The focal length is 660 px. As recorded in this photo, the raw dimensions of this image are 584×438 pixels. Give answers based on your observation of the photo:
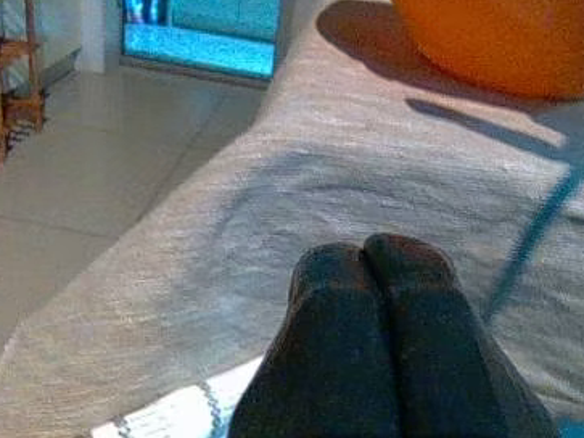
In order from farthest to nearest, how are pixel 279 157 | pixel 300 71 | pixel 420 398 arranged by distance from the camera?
pixel 300 71 → pixel 279 157 → pixel 420 398

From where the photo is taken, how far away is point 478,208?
0.216 meters

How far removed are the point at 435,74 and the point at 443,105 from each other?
38 millimetres

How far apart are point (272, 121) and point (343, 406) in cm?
17.0

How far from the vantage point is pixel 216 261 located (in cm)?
22.4

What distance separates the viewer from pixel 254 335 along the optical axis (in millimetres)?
249

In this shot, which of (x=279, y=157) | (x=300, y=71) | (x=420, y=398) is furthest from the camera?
(x=300, y=71)

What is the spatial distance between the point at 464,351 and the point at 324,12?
1.006 feet

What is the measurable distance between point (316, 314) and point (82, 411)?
0.578ft

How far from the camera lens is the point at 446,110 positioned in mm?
246

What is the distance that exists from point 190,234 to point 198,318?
0.031 metres

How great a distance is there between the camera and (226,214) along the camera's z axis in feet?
0.717

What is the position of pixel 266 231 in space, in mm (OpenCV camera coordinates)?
(-9, 4, 226)

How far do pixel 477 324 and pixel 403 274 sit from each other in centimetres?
1.1

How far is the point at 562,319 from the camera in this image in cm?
22.8

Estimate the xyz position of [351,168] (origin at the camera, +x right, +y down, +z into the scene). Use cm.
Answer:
(2.0, -1.7, 21.6)

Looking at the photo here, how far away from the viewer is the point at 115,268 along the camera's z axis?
225 mm

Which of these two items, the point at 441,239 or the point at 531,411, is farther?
the point at 441,239

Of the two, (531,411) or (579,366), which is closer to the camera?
(531,411)

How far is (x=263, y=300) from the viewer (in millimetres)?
241

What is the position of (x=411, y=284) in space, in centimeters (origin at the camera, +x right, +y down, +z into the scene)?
(1.4, 0.8, 7.7)

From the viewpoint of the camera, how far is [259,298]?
240mm

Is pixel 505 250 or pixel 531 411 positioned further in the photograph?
pixel 505 250
